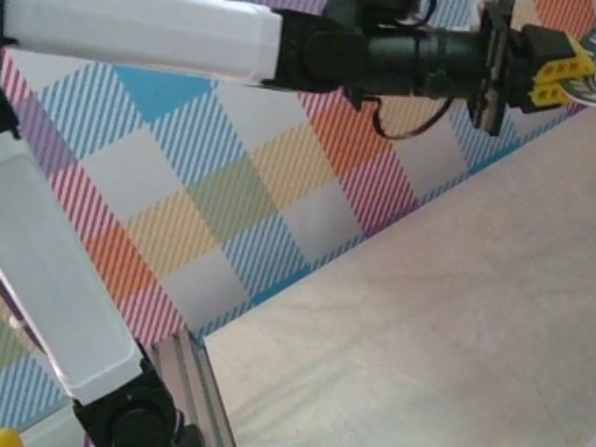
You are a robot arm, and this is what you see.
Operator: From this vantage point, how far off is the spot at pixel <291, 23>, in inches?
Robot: I'd estimate 18.3 inches.
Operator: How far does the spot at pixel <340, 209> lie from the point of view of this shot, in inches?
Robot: 33.6 inches.
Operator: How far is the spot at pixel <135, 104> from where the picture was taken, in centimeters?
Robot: The depth is 74.6 centimeters.
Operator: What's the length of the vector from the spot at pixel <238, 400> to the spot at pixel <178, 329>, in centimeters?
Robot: About 21.6 centimeters, straight-line.
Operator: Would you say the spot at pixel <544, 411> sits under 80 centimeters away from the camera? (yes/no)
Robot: Yes
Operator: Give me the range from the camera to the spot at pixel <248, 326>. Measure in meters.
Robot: I'd say 0.771 meters.
